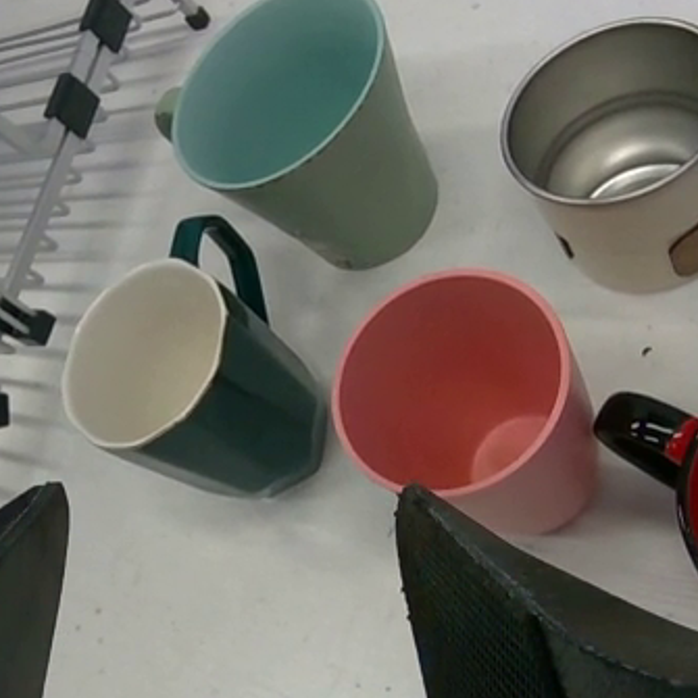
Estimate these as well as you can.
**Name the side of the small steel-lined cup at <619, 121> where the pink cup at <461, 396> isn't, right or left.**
right

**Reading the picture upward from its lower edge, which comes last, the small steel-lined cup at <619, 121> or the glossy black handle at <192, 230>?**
the small steel-lined cup

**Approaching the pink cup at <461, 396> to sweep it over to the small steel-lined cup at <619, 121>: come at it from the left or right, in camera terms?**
left

